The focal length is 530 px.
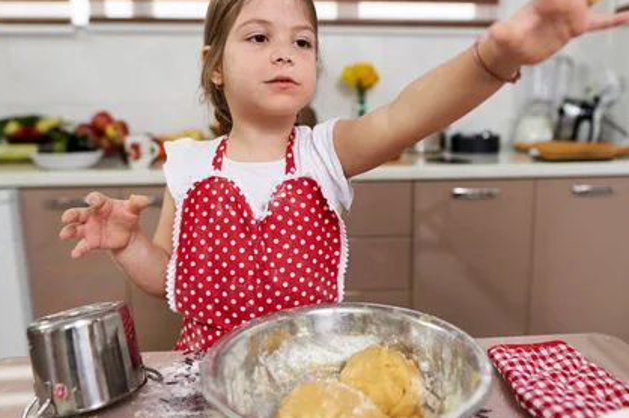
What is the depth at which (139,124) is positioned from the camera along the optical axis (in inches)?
83.9

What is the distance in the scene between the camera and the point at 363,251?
175cm

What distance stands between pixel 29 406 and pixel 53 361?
0.05 metres

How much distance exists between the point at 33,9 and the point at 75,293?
1102 mm

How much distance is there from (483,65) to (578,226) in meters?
1.39

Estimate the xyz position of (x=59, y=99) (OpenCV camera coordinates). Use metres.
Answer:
(-0.99, -0.43, 2.09)

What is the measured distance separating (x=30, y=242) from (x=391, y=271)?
1.15m

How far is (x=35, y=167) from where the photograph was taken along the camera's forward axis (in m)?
1.78

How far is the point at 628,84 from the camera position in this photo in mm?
1839

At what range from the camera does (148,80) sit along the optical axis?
2.11 metres

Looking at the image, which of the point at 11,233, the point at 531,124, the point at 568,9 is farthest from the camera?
the point at 531,124

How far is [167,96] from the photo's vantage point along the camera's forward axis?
6.97ft

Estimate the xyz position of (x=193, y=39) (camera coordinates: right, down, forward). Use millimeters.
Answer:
(-473, -664, 2082)

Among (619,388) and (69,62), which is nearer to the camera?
(619,388)

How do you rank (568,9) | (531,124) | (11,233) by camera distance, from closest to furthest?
(568,9), (11,233), (531,124)

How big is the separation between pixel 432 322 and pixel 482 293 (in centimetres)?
130

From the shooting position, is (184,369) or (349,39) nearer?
(184,369)

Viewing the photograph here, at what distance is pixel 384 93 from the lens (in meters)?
2.18

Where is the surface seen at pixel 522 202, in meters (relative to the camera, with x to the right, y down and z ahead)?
(0.69, -0.02, 1.72)

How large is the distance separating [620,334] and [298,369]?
1680mm

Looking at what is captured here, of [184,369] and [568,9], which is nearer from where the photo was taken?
[568,9]

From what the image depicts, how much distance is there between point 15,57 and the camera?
6.73ft

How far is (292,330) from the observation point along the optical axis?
24.1 inches
